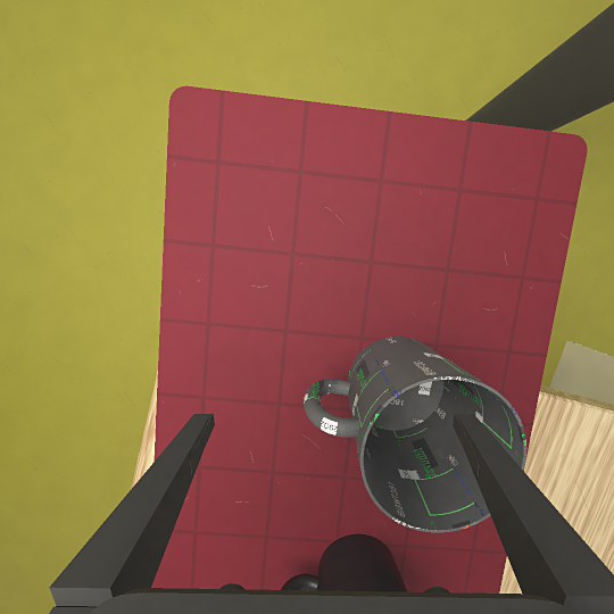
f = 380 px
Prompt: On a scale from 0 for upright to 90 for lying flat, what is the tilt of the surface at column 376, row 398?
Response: 2 deg.

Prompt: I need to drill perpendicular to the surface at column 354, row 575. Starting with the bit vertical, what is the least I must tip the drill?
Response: 85 deg.

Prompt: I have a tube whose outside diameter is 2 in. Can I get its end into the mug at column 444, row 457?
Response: Yes.

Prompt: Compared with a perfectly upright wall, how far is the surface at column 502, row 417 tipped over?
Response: 2 deg.

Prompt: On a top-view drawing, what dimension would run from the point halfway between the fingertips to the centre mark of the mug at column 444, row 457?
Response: 3 in.

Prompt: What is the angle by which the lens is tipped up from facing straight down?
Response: 9 deg.

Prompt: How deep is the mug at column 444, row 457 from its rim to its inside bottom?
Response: 4 in.

